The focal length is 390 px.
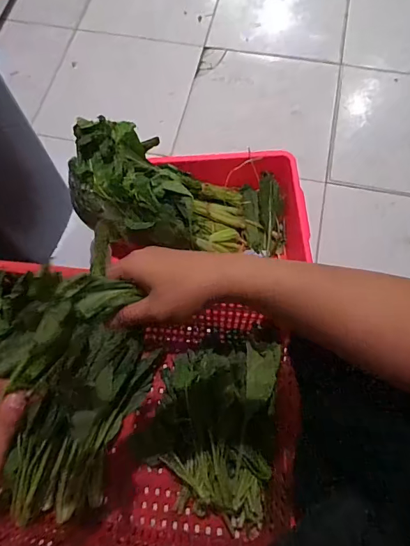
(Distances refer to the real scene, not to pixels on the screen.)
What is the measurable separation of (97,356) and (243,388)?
0.273 m

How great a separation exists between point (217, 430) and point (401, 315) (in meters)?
0.441

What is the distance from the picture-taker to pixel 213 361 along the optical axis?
73.2 centimetres

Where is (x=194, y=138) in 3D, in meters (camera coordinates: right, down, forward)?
(-0.027, -0.365, 1.039)

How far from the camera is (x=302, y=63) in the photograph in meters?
1.075

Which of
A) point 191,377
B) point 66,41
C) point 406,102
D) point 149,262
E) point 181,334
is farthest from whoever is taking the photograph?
point 66,41

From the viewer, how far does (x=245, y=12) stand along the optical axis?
1.188 metres

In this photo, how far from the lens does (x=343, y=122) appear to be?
3.479ft

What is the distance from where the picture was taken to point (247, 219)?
2.925 ft

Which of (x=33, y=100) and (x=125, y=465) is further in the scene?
(x=33, y=100)

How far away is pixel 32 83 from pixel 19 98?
63 mm

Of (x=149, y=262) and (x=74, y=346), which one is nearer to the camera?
(x=149, y=262)

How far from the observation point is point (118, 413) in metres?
0.761

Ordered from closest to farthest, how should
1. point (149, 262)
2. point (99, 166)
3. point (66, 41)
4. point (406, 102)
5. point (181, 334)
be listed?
point (149, 262), point (99, 166), point (181, 334), point (406, 102), point (66, 41)

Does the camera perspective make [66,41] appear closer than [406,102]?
No

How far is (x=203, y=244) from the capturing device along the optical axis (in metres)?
0.780

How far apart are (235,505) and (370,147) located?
0.907m

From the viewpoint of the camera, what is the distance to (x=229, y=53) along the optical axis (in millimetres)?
1114

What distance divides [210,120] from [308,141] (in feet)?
0.896

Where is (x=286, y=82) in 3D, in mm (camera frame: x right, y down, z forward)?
(229, -533, 1068)

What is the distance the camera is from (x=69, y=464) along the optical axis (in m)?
0.723

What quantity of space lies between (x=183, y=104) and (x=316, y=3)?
0.572 metres

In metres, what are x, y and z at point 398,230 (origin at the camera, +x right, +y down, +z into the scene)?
(0.444, -0.097, 0.889)
